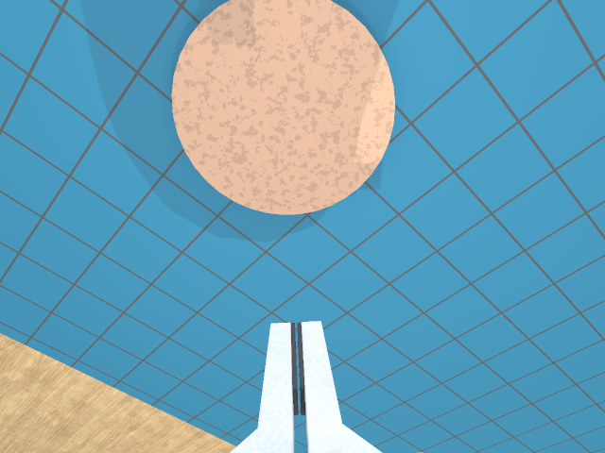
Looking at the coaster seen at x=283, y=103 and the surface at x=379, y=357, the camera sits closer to the coaster seen at x=283, y=103.
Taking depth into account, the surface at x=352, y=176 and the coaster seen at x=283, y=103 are 4.4 cm apart.
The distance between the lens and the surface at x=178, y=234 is 18.9 cm.
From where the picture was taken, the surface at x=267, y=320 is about 22.1 cm away.
